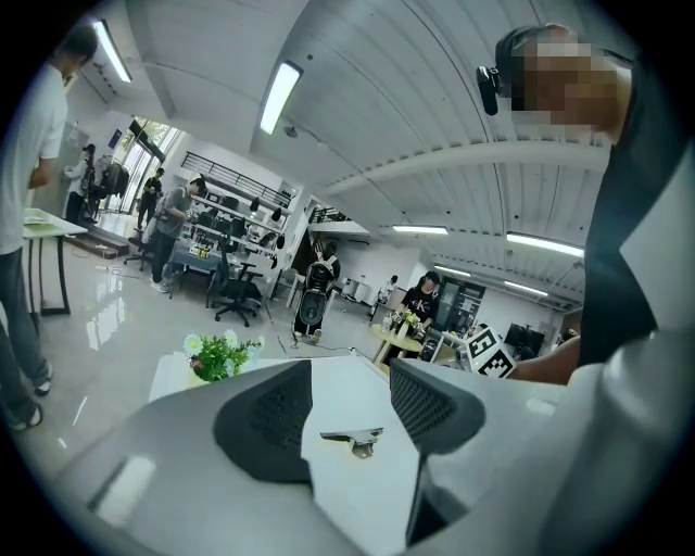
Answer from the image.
i need the depth for the spot at pixel (342,148)
Measure in m. Roughly is fine. Leave out the unit. 2.1
i need the depth for the spot at pixel (290,214)
Measure in m. Roughly is fine. Leave out the unit. 3.2
i need the depth for the spot at pixel (316,267)
Measure in m. Roughly is fine. Leave out the unit. 2.1
i need the depth for the spot at pixel (344,395)
Measure in m. Roughly is fine. Leave out the unit. 0.5
i need the depth for the spot at pixel (262,138)
Measure in m. Roughly is fine. Leave out the unit. 2.2
i need the depth for the spot at pixel (480,254)
Measure in m. Roughly is fine. Leave out the unit. 3.4
depth from camera for the spot at pixel (352,146)
Measure in m. Roughly is fine. Leave out the unit. 2.0
